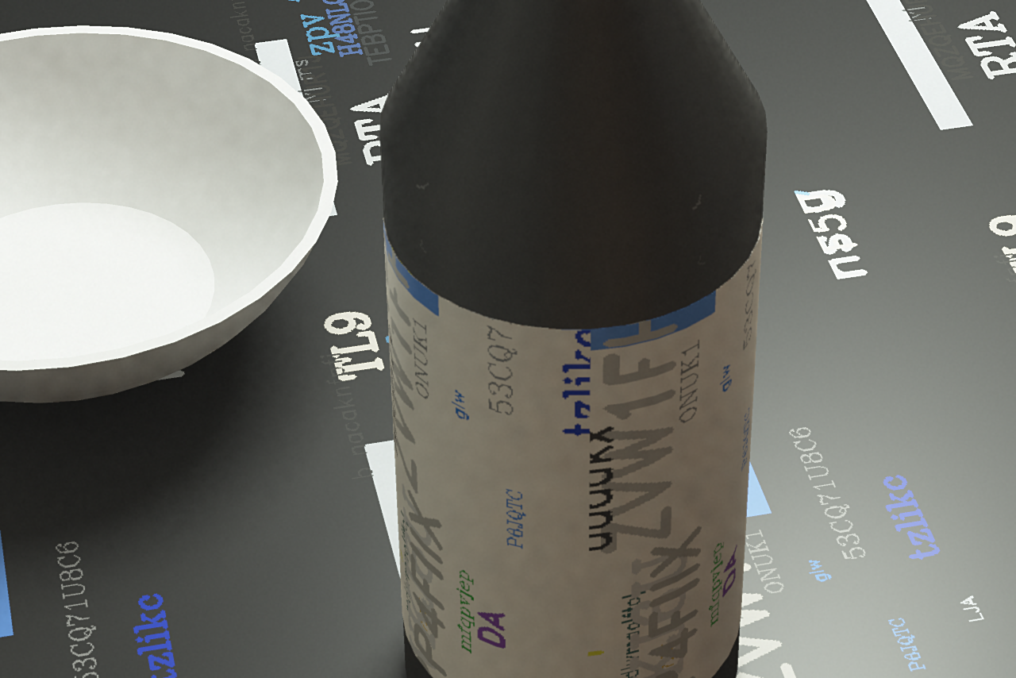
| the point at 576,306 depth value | 0.477m |
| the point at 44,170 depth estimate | 0.687m |
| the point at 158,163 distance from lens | 0.685m |
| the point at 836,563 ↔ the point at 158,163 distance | 0.193m |
